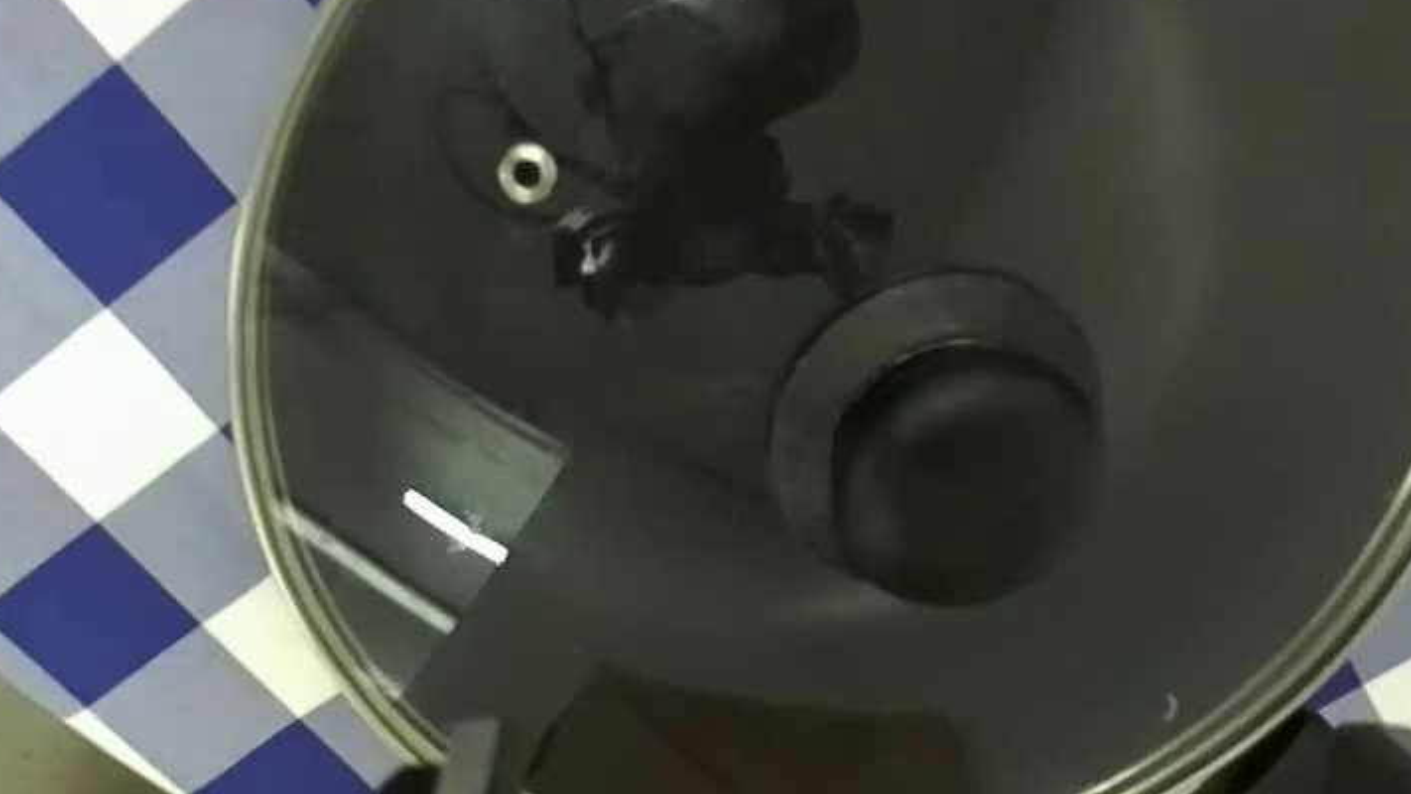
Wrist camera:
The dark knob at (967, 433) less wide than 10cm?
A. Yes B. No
A. Yes

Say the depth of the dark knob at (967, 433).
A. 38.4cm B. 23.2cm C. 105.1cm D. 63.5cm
B. 23.2cm

